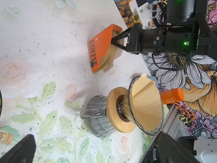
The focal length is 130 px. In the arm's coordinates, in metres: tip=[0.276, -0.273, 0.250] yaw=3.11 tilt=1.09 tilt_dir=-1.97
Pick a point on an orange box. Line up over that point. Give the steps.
Orange box: at (99, 48)
Going straight down, the gripper lands at: (30, 145)
Gap right in the picture ~ 0.139 m
Gap up in the picture ~ 0.261 m
Picture right, in the arm's axes = (cos(yaw), sin(yaw)) = (cos(3.11), sin(3.11)) = (-1.000, 0.032)
Picture up, in the arm's axes = (-sin(yaw), cos(yaw)) = (-0.032, -1.000)
Move = gap right * picture right + gap up * picture up = 0.139 * (-1.000, 0.032) + 0.261 * (-0.032, -1.000) = (-0.147, -0.257) m
Goal = tip + move = (0.276, -0.273) + (-0.147, -0.257) = (0.129, -0.530) m
Length of the move = sqrt((-0.147)**2 + (-0.257)**2) = 0.296 m
Lined up before moving (within 0.02 m)? 0.296 >= 0.02, so no
